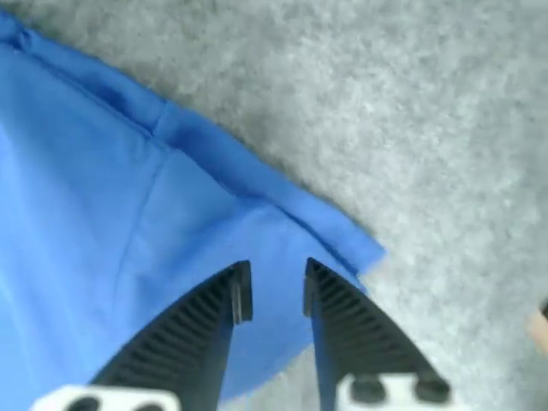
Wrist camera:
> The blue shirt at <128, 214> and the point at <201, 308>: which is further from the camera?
The more distant is the blue shirt at <128, 214>.
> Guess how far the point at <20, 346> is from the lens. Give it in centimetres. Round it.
The depth is 18 centimetres.
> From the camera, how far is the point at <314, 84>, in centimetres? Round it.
About 13 centimetres.
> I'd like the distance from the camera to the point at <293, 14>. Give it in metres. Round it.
Somewhere near 0.12 metres.
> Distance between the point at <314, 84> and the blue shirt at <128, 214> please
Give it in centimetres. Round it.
Approximately 8 centimetres.
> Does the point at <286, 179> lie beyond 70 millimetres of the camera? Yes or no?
Yes.
